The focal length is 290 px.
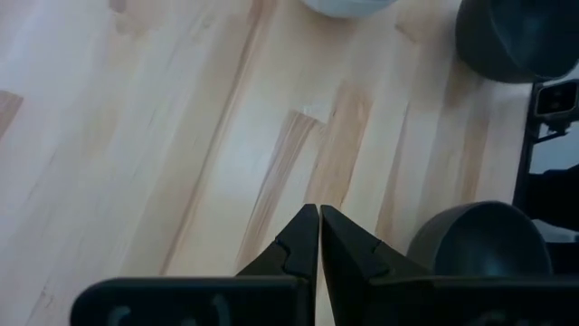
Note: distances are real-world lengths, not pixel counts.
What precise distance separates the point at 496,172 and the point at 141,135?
40.9 cm

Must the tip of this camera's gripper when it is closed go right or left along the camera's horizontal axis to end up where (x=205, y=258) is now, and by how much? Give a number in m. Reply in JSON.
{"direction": "left", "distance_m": 0.085}

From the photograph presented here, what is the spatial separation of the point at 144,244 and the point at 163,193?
1.72 inches

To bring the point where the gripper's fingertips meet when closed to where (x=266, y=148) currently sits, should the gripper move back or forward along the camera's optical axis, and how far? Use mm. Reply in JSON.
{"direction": "forward", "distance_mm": 169}

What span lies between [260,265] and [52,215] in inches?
9.40

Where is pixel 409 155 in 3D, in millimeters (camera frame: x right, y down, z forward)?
(132, -12, 330)

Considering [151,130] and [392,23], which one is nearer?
[151,130]

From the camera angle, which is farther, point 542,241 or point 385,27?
point 385,27

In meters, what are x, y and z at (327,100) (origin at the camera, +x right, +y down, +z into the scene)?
(0.037, -0.067, 0.303)

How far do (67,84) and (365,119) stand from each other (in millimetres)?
272

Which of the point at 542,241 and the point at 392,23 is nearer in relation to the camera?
the point at 542,241

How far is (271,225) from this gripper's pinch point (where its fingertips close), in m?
0.171

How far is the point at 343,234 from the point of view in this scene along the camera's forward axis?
0.256ft

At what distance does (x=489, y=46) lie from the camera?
0.304 metres

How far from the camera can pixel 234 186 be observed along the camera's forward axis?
266 mm

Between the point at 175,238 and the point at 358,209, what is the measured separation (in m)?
0.178

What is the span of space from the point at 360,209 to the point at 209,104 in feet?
0.597

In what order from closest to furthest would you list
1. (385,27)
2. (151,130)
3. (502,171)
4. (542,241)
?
1. (151,130)
2. (542,241)
3. (385,27)
4. (502,171)

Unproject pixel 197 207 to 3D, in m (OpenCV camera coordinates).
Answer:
(-0.082, 0.036, 0.255)

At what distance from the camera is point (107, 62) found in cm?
24.2

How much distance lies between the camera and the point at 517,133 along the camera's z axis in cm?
38.9

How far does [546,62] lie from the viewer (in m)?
0.337

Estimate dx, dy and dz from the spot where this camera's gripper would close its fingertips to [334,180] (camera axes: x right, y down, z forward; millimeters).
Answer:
(33, -4, 189)

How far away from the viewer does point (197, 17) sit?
26.8 centimetres

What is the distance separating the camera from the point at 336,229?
0.082 metres

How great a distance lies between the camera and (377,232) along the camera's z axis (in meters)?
0.309

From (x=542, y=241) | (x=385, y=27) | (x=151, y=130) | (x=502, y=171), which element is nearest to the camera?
(x=151, y=130)
